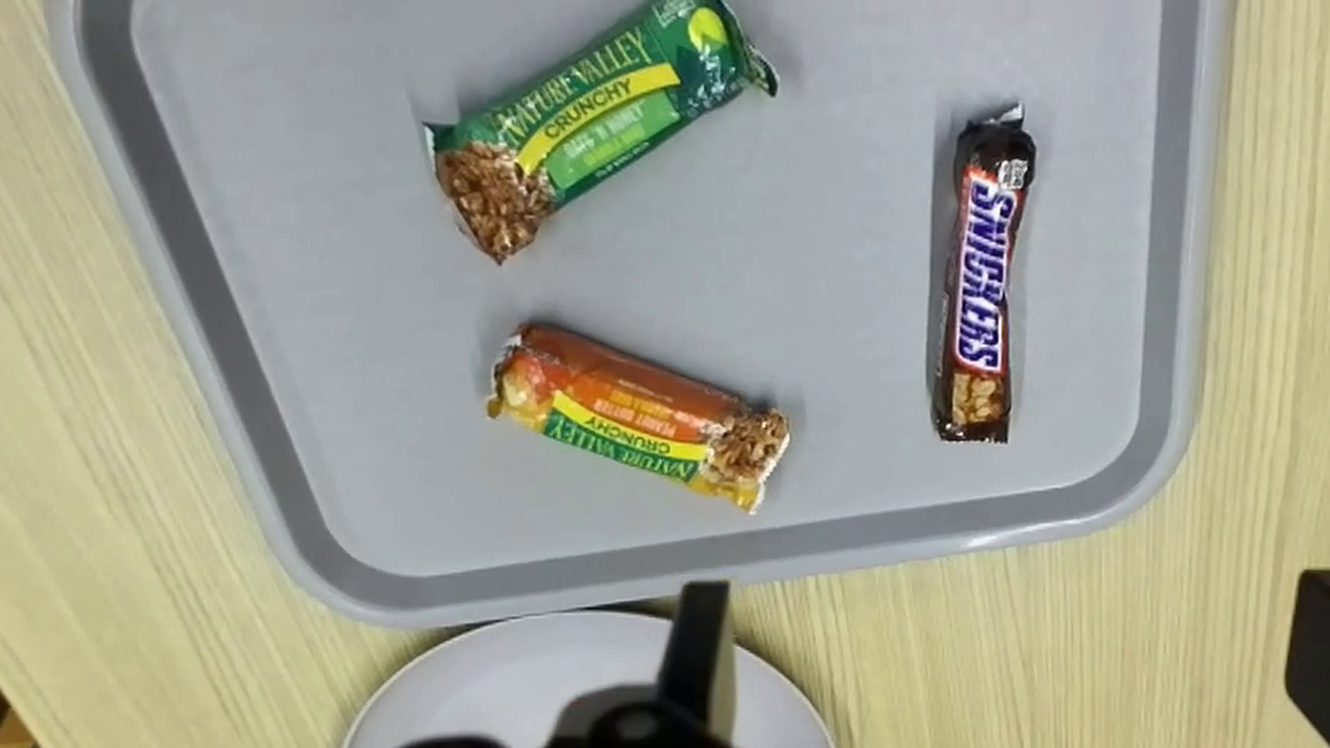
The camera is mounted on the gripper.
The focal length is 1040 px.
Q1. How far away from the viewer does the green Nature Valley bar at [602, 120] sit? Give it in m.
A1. 0.373m.

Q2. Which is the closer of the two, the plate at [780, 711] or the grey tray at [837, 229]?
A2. It's the grey tray.

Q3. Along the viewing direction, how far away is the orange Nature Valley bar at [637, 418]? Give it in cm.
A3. Somewhere near 42.8cm.

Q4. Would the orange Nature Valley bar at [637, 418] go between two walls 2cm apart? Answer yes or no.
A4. no

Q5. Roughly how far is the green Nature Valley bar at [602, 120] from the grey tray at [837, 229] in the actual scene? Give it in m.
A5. Looks like 0.103m.

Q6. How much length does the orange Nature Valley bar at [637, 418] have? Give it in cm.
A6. 12.2cm or so.

